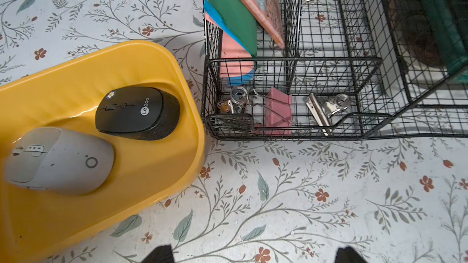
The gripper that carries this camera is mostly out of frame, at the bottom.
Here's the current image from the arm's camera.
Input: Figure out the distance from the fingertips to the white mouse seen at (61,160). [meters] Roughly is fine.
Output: 0.23 meters
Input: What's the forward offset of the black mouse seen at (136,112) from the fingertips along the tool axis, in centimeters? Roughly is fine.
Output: 17 centimeters
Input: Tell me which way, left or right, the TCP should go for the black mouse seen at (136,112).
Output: Left
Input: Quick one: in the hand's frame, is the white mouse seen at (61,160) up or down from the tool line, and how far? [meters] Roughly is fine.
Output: Down: 0.04 meters
